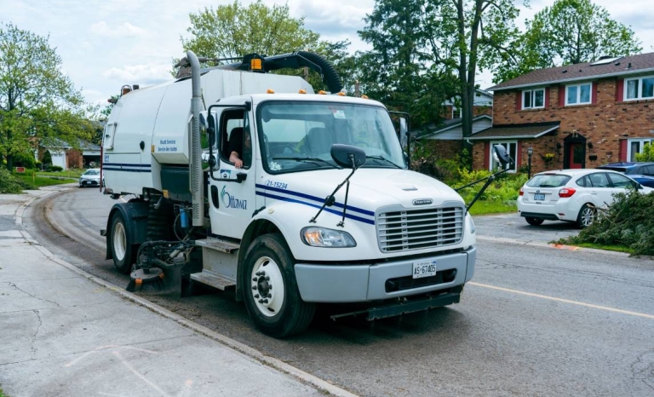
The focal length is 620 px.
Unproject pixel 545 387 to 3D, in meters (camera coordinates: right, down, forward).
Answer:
(1.71, 1.47, 4.87)

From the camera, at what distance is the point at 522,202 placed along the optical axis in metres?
17.1

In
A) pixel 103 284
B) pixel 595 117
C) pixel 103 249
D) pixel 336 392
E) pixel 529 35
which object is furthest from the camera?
pixel 529 35

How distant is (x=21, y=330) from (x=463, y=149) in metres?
37.9

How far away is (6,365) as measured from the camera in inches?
204

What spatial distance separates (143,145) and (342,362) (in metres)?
5.35

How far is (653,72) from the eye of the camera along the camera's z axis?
29953 mm

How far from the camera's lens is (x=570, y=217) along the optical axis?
16141 millimetres

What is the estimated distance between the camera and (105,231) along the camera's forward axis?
10703 mm

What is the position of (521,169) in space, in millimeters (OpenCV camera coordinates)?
(11121, -1679, 35625)

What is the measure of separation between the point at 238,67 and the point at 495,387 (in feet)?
20.1

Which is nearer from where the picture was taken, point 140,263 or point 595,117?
point 140,263

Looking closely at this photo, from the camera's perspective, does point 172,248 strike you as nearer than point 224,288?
No

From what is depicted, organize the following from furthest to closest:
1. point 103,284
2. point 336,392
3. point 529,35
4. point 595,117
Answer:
point 529,35 → point 595,117 → point 103,284 → point 336,392

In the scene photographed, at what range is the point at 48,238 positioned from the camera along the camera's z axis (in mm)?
15125

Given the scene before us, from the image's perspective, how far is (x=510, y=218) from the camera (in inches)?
776

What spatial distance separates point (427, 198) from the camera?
237 inches

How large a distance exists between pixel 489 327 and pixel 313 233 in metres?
2.29

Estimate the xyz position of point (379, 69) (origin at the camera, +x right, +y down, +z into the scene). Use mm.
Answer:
(3613, -8900, 43000)

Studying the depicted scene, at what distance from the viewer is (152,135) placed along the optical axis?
30.0ft

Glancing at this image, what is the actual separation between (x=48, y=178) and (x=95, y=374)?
50.4m

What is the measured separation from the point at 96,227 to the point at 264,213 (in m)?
12.4
